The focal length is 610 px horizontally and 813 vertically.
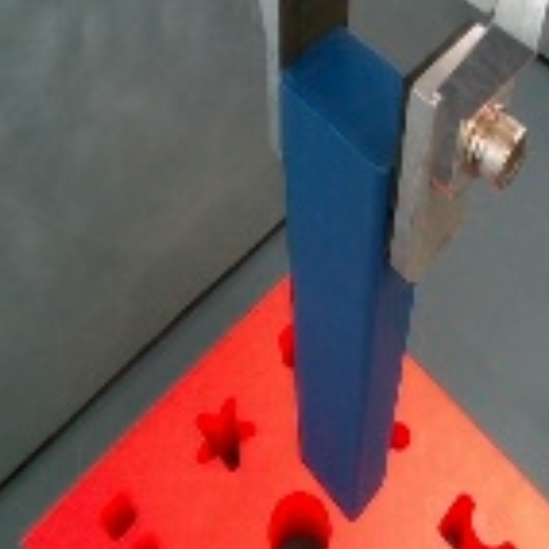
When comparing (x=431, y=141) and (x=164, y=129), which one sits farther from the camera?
(x=164, y=129)

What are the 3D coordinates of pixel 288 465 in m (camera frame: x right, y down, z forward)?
(0.008, 0.084, 0.354)

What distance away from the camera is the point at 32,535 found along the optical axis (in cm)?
34.4

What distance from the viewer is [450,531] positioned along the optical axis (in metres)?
0.361

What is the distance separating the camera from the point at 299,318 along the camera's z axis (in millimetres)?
187

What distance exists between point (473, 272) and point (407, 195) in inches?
14.82

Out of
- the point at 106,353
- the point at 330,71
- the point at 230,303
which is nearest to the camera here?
the point at 330,71

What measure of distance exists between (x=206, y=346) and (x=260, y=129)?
139mm

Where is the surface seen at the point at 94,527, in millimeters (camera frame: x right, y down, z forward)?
(-100, 107, 343)

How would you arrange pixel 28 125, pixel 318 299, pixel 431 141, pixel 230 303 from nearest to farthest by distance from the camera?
pixel 431 141
pixel 318 299
pixel 28 125
pixel 230 303

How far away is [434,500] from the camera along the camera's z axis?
13.32 inches

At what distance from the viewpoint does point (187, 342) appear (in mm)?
462

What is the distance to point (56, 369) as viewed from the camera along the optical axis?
42.7 cm

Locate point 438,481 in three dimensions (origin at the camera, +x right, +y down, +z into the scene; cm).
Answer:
(9.6, 9.0, 34.4)

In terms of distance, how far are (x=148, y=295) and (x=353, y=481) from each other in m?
0.275

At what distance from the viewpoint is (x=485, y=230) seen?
49.7 centimetres

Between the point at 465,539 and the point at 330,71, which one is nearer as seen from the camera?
the point at 330,71

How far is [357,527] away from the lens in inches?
13.13

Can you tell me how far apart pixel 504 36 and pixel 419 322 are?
0.355 m

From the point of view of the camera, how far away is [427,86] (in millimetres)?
113

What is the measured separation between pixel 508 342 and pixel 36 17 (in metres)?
0.372

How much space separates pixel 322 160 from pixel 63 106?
32.8cm

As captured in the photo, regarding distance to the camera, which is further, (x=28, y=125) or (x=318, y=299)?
(x=28, y=125)
